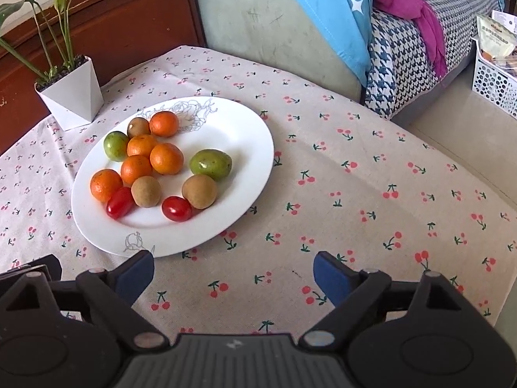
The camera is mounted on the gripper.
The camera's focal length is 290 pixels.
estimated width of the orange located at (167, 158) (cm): 3.1
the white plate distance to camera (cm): 30.3
